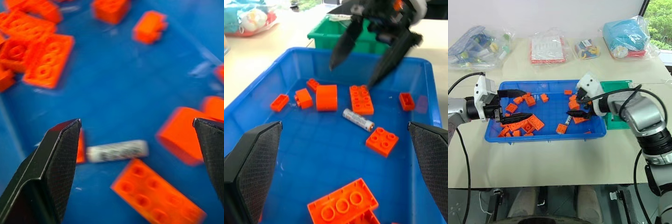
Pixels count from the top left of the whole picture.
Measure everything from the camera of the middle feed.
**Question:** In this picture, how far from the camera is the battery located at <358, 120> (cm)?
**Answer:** approx. 25.0 centimeters

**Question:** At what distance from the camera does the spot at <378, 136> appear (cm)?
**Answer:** approx. 23.0 centimeters

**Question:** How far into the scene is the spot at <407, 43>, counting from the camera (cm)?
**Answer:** approx. 19.1 centimeters

